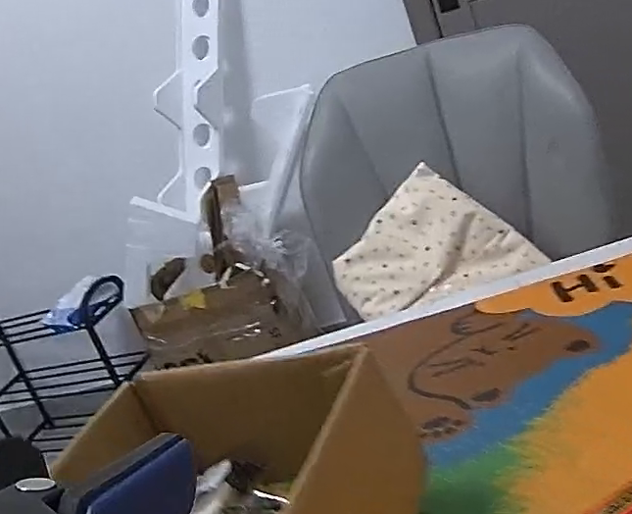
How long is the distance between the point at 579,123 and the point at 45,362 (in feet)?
6.286

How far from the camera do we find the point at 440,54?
1.161m

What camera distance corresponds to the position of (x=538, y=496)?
35.0 cm

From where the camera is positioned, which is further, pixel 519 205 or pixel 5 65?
pixel 5 65

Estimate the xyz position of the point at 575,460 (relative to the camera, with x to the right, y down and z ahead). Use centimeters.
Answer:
(13.7, 11.0, 36.5)

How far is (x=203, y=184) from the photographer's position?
1944 mm

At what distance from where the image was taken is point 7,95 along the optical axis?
81.72 inches

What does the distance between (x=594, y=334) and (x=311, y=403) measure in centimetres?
22.0

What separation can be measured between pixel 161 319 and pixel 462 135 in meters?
1.055

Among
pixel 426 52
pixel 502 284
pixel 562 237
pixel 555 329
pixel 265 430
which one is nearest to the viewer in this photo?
pixel 265 430

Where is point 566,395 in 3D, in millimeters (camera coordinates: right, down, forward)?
(151, 85, 423)

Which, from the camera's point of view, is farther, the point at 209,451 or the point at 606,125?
the point at 606,125

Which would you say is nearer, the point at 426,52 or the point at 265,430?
the point at 265,430

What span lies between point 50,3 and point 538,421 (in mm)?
1995

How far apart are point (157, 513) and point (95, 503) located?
0.018 m

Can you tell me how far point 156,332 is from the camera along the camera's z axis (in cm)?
191.1

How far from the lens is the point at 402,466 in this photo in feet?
1.086

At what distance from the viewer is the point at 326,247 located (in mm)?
1131

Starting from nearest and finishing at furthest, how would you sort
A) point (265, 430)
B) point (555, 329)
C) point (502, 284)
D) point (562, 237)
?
point (265, 430) < point (555, 329) < point (502, 284) < point (562, 237)

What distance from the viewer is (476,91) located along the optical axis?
110.9 centimetres

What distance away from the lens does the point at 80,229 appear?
2188 mm

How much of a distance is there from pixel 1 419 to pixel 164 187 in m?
0.968

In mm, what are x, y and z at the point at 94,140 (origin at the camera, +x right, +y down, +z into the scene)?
(-660, -339, 2090)
